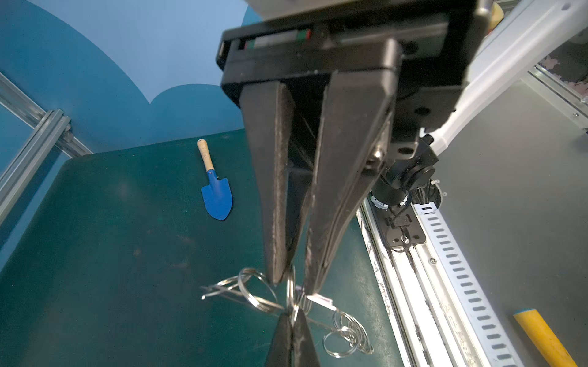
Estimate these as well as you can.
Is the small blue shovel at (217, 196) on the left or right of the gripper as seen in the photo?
left
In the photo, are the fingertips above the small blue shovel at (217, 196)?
no
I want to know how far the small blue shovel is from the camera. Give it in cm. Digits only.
43.8
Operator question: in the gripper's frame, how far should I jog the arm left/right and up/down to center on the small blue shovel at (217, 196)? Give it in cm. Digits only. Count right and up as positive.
[-14.8, -9.6]
